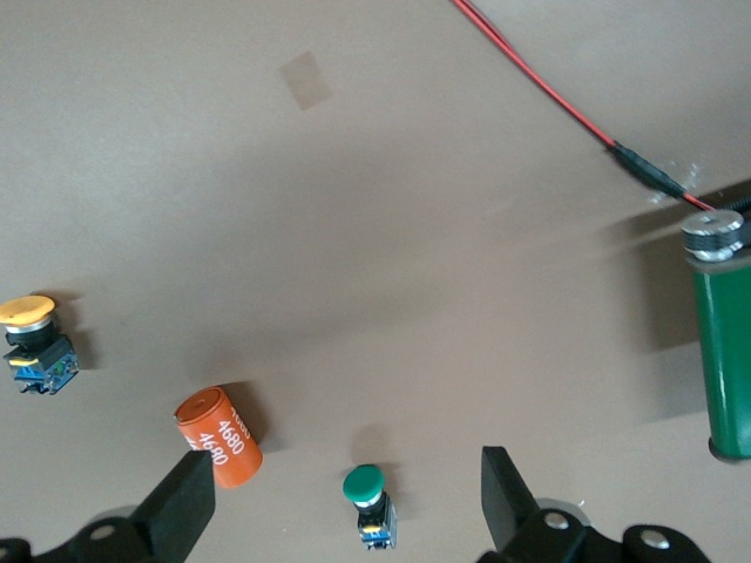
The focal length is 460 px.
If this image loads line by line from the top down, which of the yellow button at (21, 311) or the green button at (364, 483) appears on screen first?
the yellow button

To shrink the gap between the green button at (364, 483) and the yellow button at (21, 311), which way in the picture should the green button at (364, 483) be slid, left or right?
left

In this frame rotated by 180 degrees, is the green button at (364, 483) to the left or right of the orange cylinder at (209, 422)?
left

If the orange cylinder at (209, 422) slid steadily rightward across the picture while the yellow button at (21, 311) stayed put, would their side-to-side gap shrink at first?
no

